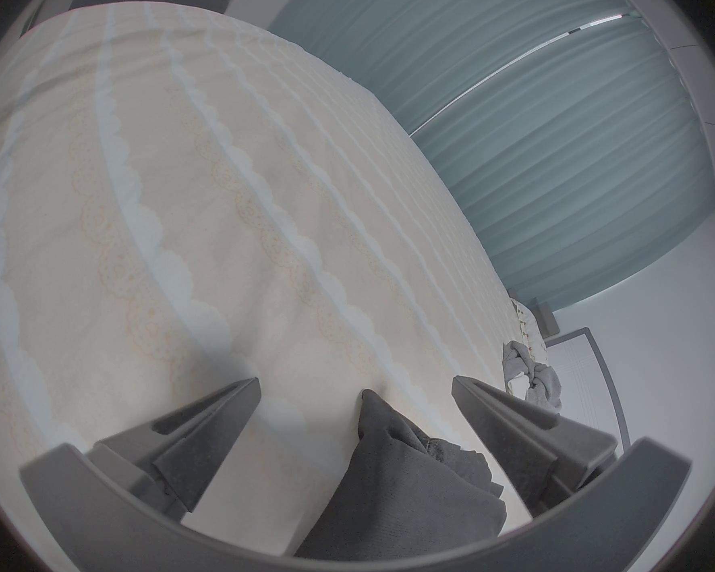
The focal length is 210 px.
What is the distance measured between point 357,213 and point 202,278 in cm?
15.2

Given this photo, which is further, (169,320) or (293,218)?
(293,218)

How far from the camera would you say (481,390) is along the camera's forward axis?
7.3cm

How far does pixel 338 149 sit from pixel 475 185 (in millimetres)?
1284

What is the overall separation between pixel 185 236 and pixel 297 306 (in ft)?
0.23

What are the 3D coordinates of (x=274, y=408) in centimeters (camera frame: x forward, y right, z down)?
(8.3, -3.7, 5.6)

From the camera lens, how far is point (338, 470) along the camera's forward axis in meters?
0.09

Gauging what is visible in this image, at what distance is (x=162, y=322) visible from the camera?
0.210 feet

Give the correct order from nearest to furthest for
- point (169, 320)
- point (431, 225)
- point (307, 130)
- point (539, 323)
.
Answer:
1. point (169, 320)
2. point (307, 130)
3. point (431, 225)
4. point (539, 323)

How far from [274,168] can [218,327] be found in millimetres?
125

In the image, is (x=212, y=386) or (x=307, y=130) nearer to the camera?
(x=212, y=386)

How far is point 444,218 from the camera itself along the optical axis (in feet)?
1.67

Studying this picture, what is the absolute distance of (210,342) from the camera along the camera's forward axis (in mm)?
76

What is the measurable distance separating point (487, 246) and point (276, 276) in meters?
1.56

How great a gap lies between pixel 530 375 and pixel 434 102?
4.729 feet

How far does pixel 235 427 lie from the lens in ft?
0.21

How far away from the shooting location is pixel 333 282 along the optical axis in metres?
0.14

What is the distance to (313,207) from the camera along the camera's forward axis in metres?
0.16

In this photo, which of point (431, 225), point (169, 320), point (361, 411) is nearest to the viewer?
point (169, 320)

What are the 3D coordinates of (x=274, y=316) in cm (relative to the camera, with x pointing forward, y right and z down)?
(10.2, -4.2, 1.5)

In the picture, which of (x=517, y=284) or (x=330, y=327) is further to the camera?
(x=517, y=284)

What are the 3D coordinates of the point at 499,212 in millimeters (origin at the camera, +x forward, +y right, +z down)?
(1164, 930, -474)

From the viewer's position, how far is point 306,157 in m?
0.18
